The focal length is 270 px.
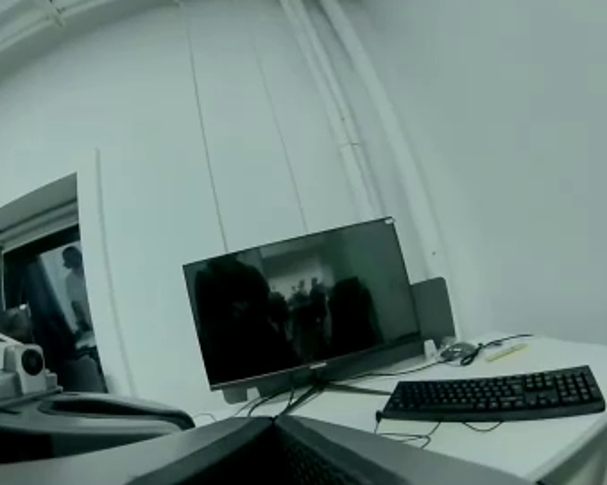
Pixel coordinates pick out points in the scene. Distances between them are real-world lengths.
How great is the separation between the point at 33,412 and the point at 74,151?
1391mm

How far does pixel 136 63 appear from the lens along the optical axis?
113.3 centimetres

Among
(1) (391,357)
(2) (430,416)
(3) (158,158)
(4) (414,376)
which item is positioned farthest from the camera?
(3) (158,158)

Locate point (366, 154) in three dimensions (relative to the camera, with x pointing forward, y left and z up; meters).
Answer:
(1.107, -0.257, 0.361)

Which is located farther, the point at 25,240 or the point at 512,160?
the point at 25,240

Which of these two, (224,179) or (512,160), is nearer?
(512,160)

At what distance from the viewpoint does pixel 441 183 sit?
1.09m

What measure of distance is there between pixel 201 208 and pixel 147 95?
2.147 feet

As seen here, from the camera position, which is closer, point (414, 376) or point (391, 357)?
point (414, 376)

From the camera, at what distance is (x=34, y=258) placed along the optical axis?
1.12 meters

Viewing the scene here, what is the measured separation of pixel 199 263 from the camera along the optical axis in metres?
0.74

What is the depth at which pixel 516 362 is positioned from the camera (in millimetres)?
601

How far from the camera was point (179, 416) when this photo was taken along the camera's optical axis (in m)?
0.10

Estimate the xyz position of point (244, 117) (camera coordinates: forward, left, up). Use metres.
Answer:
(1.112, 0.241, 0.540)

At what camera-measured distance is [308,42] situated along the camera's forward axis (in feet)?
3.88

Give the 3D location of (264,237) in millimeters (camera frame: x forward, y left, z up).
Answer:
(1011, 147, 22)

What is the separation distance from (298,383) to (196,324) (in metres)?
0.37

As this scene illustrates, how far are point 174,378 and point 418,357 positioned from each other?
0.88 m

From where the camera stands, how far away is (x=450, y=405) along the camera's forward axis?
46.2 cm

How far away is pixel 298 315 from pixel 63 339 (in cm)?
136.7

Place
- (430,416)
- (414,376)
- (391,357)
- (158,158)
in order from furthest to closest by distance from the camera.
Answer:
(158,158), (391,357), (414,376), (430,416)

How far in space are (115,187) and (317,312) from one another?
959 mm

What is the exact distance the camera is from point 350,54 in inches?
48.77
